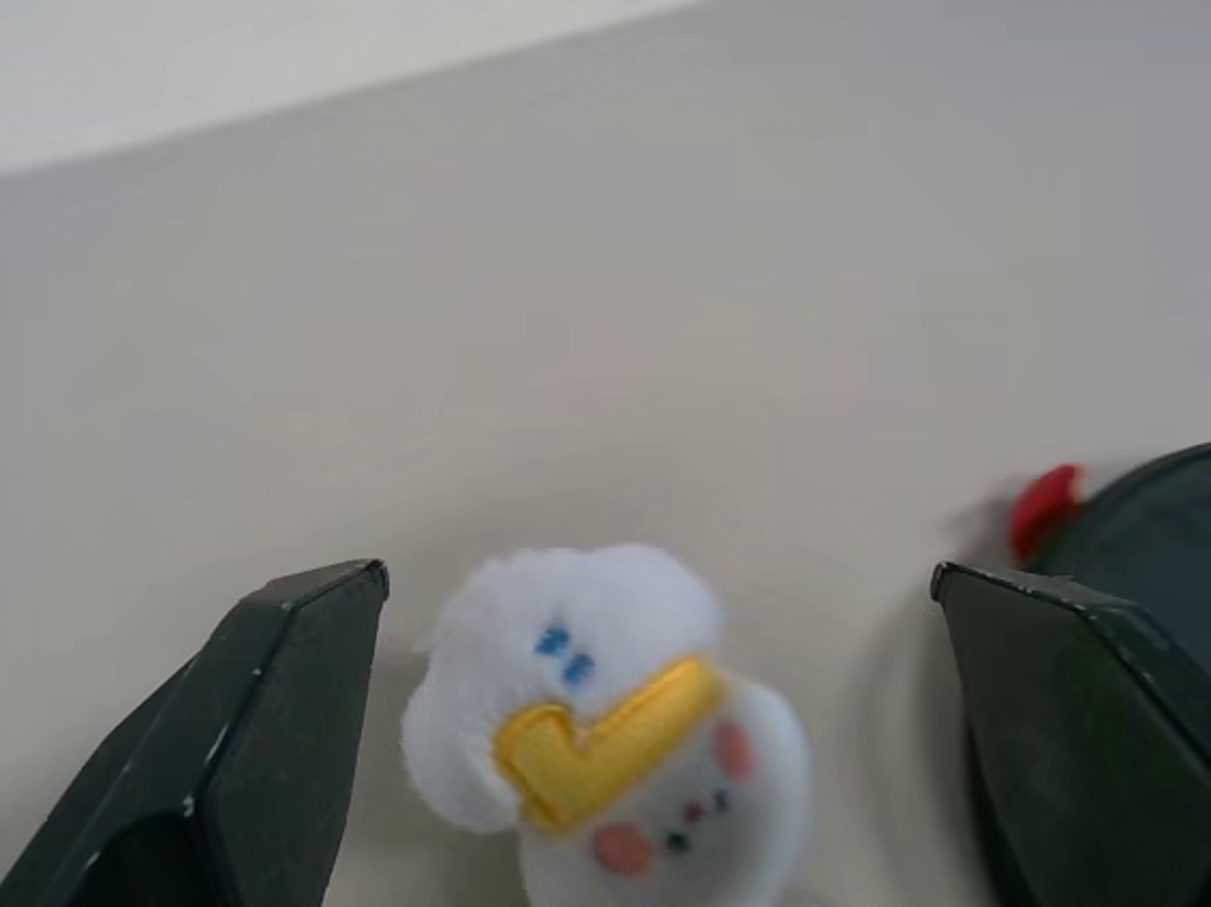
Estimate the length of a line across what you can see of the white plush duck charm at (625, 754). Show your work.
Real span ≈ 6.6 cm
Opposite edges: (463, 586), (770, 905)
Apparent span = √((770 − 463)² + (905 − 586)²) = 443 px
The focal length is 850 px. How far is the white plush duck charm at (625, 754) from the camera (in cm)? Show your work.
Distance from the camera = focal length × real span ÷ apparent span = 850 × 6.6 ÷ 443 = 12.7 cm
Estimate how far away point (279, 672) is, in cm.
7.0
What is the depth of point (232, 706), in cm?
6.5
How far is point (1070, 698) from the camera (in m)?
0.075
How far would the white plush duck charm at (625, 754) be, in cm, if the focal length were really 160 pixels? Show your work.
Distance from the camera = focal length × real span ÷ apparent span = 160 × 6.6 ÷ 443 = 2.4 cm
